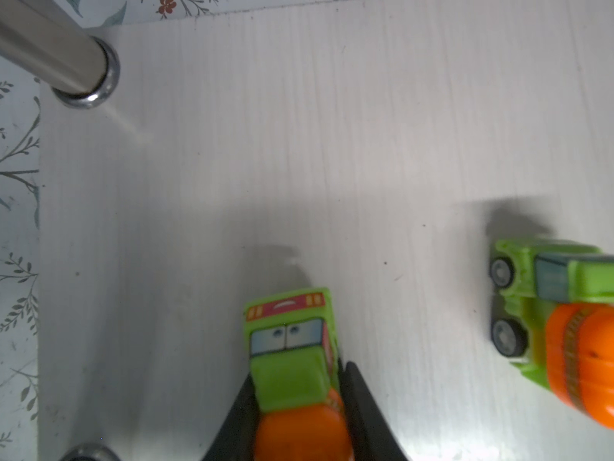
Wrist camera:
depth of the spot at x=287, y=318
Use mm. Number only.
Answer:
78
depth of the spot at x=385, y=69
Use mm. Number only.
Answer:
112
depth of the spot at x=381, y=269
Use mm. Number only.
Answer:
104
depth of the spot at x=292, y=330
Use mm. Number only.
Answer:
74
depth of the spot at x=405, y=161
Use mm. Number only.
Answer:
108
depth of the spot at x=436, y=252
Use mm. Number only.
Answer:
105
